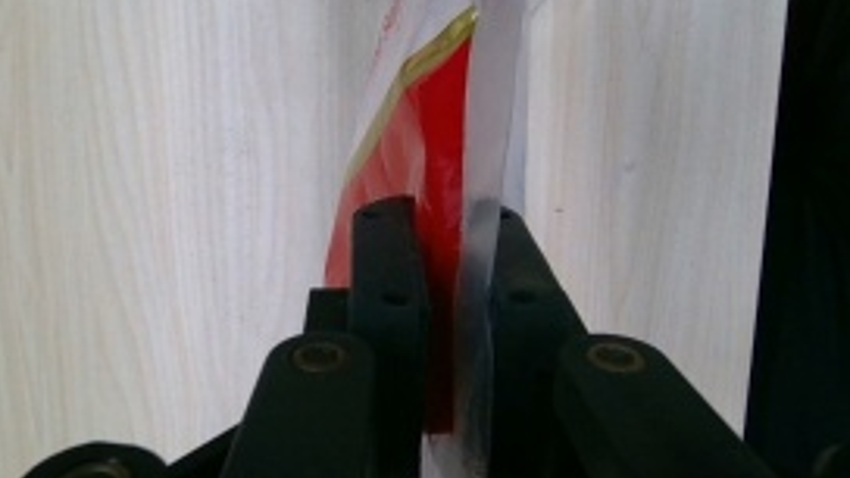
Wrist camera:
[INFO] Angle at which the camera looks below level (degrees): 79
